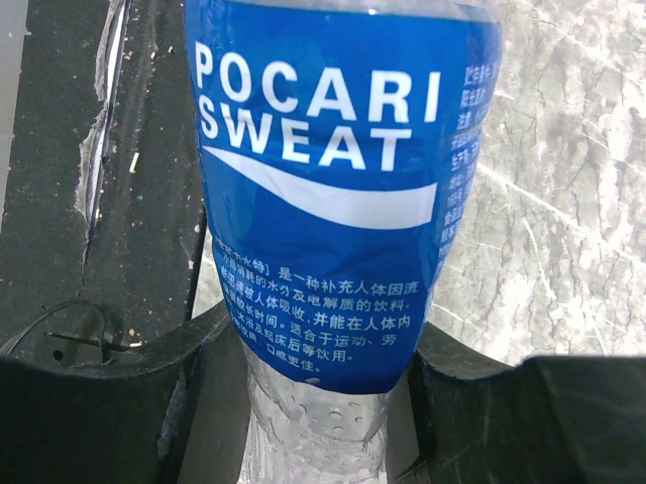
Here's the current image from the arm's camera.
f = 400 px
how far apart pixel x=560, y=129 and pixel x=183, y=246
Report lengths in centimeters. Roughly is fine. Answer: Straight line: 21cm.
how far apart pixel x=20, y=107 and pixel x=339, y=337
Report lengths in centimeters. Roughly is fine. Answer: Straight line: 25cm.
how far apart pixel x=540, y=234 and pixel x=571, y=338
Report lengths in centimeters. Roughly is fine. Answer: Straight line: 6cm.
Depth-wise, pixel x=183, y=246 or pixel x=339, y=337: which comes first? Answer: Pixel x=339, y=337, by the look of it.
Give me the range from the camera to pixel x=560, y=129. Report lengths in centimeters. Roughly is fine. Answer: 21cm from the camera.
